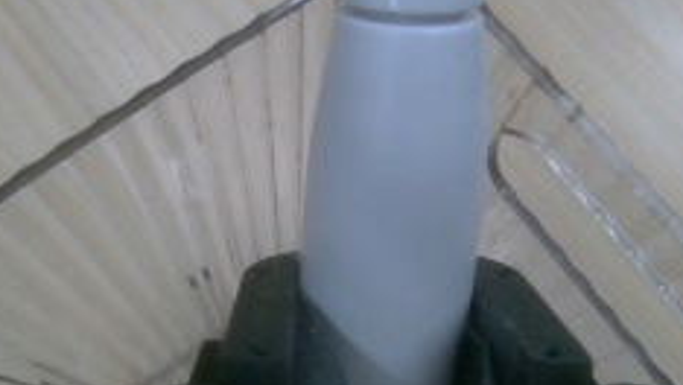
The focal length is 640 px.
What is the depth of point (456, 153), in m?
0.080
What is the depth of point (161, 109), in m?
0.203
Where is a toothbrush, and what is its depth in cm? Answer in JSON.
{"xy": [398, 144], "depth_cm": 7.8}
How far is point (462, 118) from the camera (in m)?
0.079
